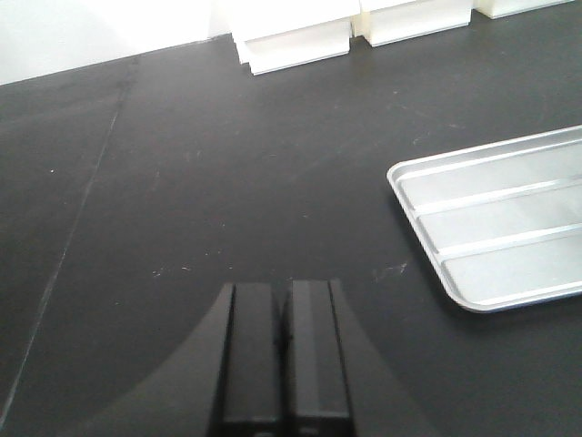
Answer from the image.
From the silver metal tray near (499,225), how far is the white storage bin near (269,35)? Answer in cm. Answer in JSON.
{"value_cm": 36.3}
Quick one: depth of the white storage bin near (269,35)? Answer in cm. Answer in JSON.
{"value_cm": 54.4}
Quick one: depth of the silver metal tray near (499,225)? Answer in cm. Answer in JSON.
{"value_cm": 29.6}
